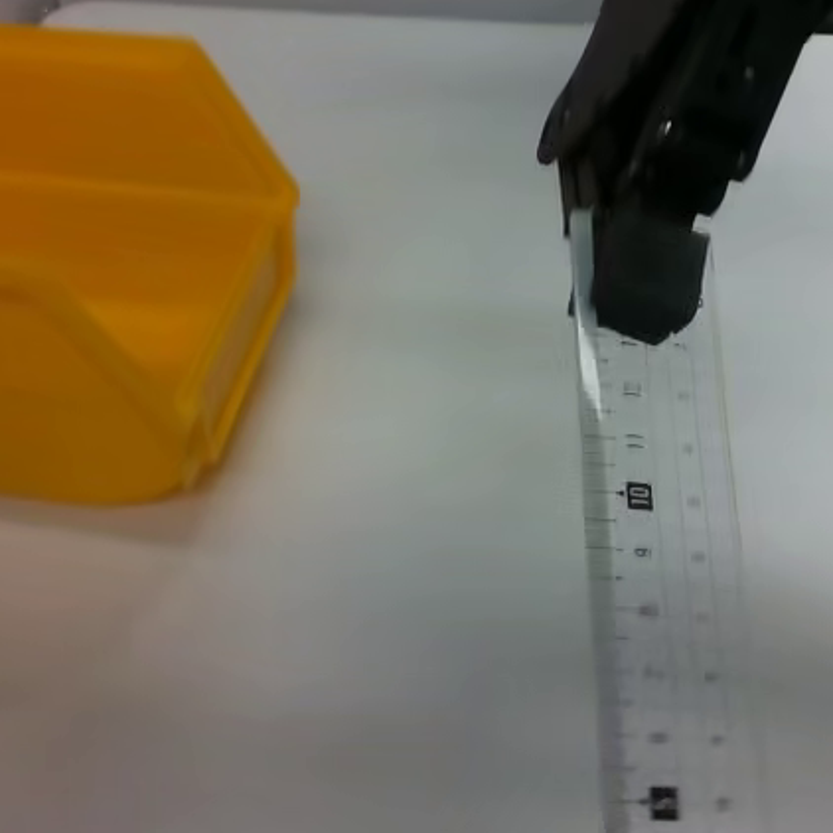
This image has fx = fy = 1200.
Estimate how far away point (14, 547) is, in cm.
41.1
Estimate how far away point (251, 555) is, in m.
0.407
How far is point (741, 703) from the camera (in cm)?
36.1
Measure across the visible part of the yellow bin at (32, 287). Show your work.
Physical size ≈ 16.8 cm
Edges: (16, 495), (53, 32)
Apparent size = √((53 - 16)² + (495 - 32)²) = 464 px
